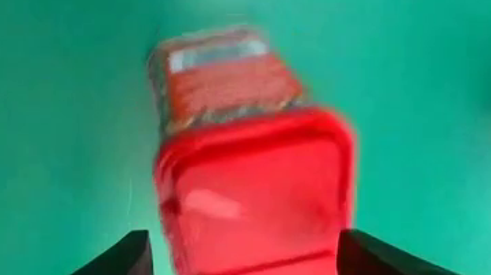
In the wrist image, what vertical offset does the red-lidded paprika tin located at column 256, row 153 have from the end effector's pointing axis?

2.5 cm up

